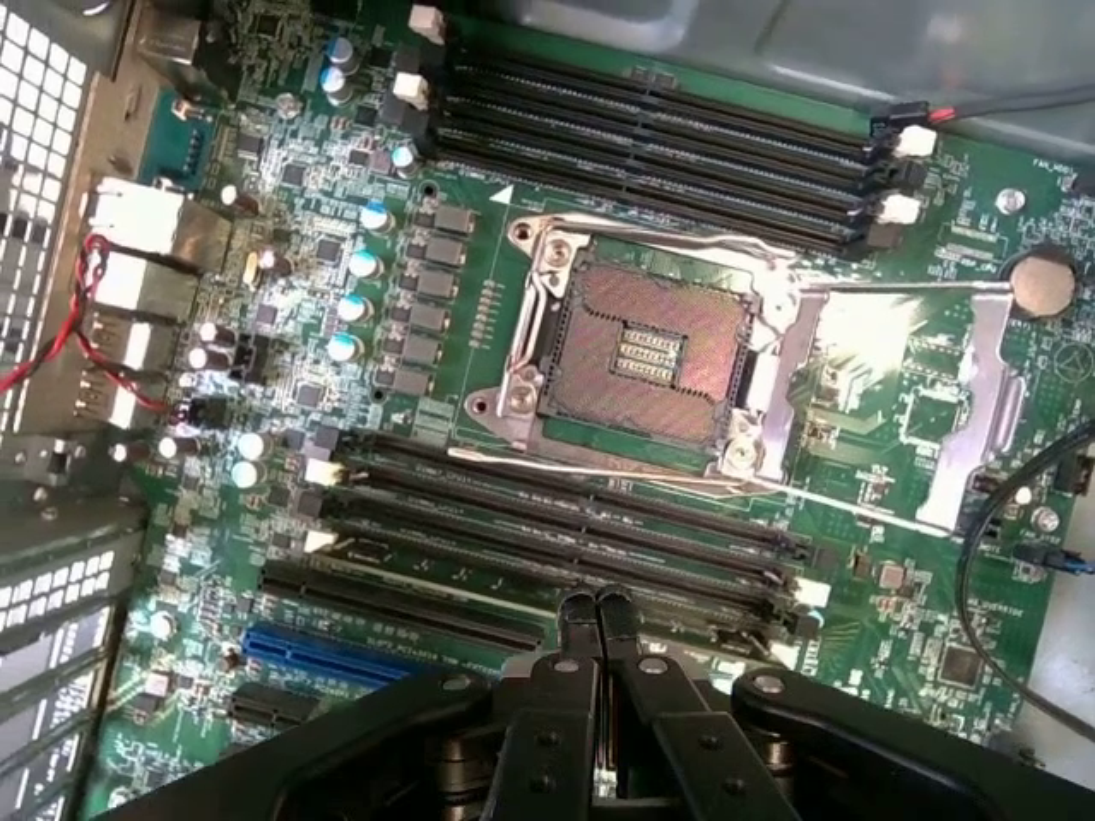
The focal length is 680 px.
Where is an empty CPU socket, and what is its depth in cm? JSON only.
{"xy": [651, 349], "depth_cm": 21.1}
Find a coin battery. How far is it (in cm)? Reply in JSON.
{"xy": [1041, 284], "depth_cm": 20.4}
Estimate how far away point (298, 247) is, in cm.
21.1
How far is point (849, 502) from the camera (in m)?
0.210
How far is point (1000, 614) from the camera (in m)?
0.209
